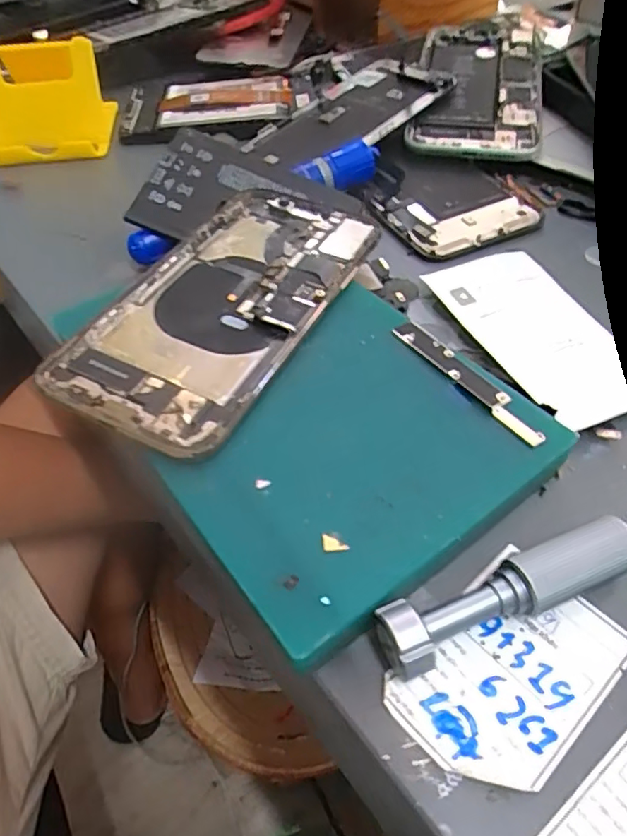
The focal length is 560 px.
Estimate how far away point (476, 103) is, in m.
0.341
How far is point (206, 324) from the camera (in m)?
0.207
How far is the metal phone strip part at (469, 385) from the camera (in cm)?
18.7
